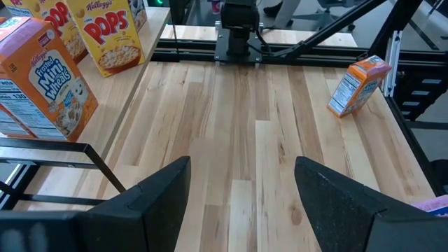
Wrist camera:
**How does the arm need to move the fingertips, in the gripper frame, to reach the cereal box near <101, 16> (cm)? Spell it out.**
eighteen centimetres left, nine centimetres up, twenty-five centimetres forward

